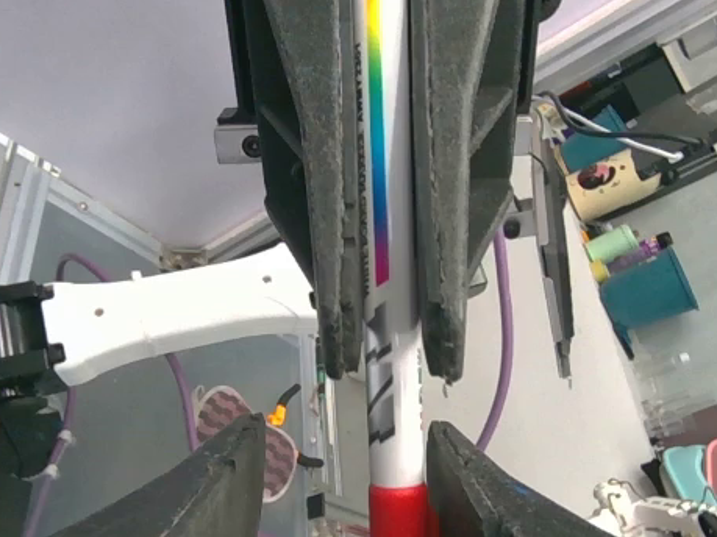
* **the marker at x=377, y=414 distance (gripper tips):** 3.2 cm
